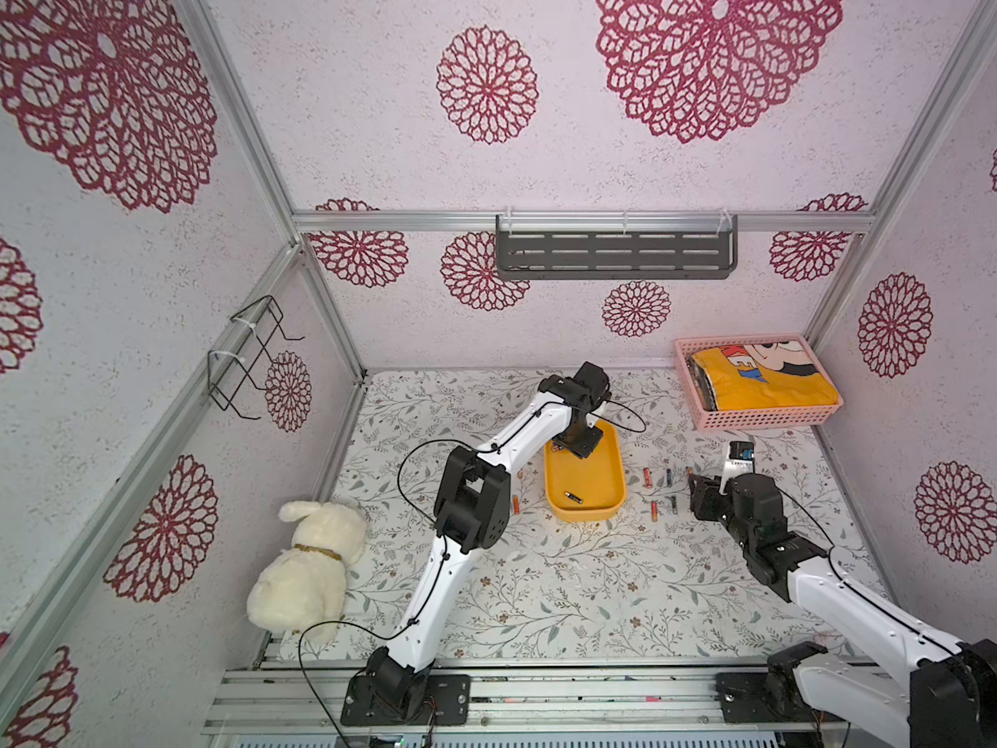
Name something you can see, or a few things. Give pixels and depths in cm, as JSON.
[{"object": "yellow cartoon folded shirt", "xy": [761, 375], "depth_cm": 113.2}, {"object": "pink plastic basket", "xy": [731, 381], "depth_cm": 109.1}]
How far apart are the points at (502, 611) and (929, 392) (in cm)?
88.4
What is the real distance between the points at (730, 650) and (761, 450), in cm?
46.1
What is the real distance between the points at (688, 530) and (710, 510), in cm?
18.7
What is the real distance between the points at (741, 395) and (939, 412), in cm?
35.9
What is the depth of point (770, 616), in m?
0.843
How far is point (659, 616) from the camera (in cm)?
84.2
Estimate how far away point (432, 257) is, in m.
1.030
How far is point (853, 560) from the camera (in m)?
0.908
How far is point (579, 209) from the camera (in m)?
0.948
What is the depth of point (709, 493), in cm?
77.3
